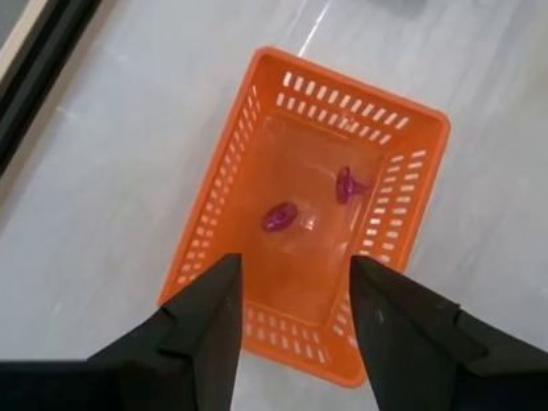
The segment joining the orange rectangular plastic basket located at 315,215 and the spot at 34,233 has a length of 18.0 centimeters.
The z-distance from the camera to the spot at 25,161 is 26.9 centimeters.
Measured from the camera, the closer of the spot at 411,316 and the spot at 127,270 is the spot at 411,316.
Taking depth into account, the spot at 311,170 and the spot at 25,161 are 18.5 centimeters apart.
The camera depth at the spot at 409,102 is 22.9 centimeters.
Taking depth into account, the spot at 411,316 and the spot at 127,270 are 22.9 centimeters apart.
